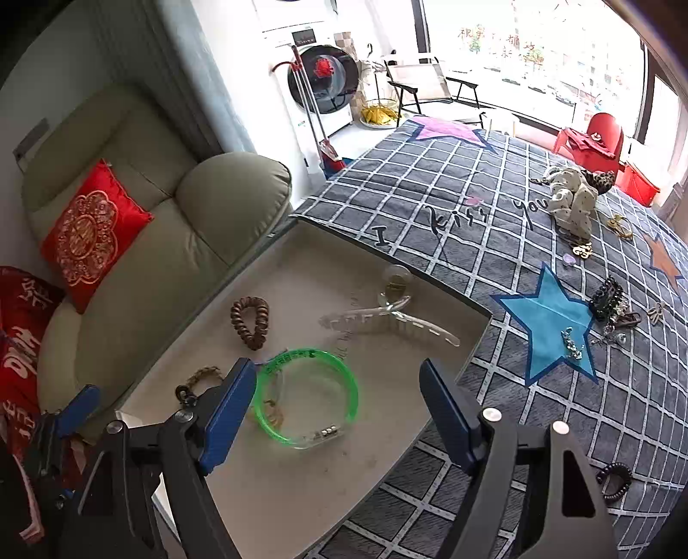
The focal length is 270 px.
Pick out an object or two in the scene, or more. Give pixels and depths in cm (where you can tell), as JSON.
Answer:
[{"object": "spotted scrunchie", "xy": [574, 200]}, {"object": "beige tray", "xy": [280, 495], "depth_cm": 15.3}, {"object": "blue star", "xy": [570, 342]}, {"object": "black clip", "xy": [185, 395], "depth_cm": 19.6}, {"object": "green bangle", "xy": [308, 398]}, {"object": "black spiral tie", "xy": [615, 482]}]

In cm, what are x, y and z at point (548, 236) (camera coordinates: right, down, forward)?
(25.0, -6.7, 23.3)

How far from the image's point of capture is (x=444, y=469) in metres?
0.146

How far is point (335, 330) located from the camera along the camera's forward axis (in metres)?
0.221

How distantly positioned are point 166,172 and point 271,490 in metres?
1.016

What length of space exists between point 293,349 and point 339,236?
112 mm

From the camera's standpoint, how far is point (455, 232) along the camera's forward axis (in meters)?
0.260

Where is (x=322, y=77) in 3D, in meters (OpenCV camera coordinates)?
(-0.089, -1.343, 1.234)

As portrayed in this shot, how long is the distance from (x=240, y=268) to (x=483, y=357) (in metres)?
0.235

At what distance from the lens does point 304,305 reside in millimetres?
241

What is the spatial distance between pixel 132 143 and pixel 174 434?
42.39 inches

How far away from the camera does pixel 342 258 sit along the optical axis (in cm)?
24.9

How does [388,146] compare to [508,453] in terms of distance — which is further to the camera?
[388,146]

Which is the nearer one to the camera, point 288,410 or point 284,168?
point 288,410

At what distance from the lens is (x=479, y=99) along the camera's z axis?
1.368 meters

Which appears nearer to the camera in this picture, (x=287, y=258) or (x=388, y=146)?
(x=287, y=258)

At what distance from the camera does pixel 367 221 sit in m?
0.293

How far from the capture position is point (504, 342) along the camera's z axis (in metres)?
0.186
